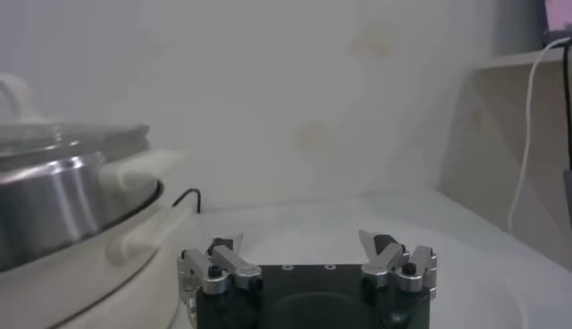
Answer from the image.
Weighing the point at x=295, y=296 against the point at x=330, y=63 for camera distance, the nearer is the point at x=295, y=296.
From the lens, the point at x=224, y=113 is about 0.595 m away.
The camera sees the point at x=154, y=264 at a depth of 0.302 m.
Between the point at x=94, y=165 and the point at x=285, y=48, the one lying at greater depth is the point at x=285, y=48.
